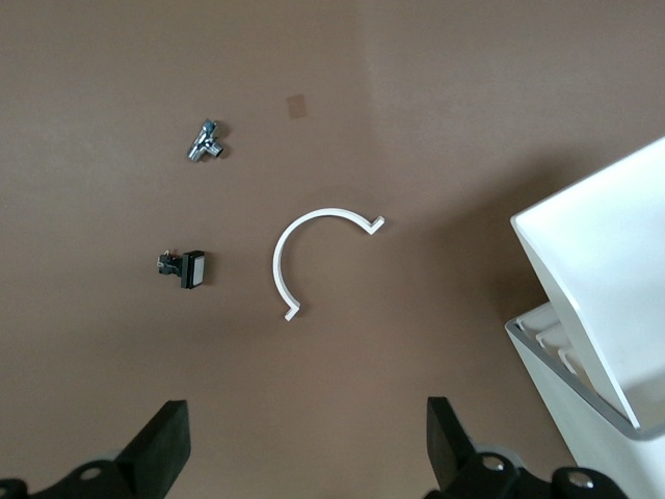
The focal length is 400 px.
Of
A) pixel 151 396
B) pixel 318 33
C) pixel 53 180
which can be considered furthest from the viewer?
pixel 151 396

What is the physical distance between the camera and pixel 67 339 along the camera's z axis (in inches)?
24.25

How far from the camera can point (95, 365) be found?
2.044 feet

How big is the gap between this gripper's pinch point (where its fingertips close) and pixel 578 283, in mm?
323

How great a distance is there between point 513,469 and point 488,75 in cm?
54.7

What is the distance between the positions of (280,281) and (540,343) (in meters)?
0.354

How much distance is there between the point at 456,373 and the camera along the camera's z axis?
2.012 feet

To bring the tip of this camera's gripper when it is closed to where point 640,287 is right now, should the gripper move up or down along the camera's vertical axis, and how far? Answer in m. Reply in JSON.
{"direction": "up", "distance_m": 0.030}

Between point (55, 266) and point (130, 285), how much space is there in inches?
4.51

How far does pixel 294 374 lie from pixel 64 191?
42.9 cm

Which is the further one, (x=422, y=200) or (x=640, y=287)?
(x=422, y=200)

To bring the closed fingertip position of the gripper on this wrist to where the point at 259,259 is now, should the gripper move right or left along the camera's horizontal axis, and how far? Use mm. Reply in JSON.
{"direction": "left", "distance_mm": 101}

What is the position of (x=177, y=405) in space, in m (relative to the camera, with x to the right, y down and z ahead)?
(-0.058, 0.056, 0.147)

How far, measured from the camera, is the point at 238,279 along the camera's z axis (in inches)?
23.33

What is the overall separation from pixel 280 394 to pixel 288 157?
1.179ft

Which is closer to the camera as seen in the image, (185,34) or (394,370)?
(185,34)

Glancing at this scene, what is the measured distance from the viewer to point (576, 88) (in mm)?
535

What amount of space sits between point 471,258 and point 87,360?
0.604 meters

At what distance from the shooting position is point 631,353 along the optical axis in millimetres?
381

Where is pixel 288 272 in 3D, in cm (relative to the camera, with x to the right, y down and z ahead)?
(-6.9, 2.7, 58.9)

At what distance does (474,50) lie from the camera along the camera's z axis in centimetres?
52.9

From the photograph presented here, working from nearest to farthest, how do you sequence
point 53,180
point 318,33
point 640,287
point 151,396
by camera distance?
point 640,287
point 318,33
point 53,180
point 151,396

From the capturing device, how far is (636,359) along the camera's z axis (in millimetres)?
380

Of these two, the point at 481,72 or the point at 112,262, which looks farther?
the point at 112,262

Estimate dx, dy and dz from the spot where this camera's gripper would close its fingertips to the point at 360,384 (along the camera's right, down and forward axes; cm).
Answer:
(4.8, 13.8, 45.5)

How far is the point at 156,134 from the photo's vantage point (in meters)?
0.557

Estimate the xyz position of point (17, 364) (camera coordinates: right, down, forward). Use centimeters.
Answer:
(-49.9, 17.3, 62.5)
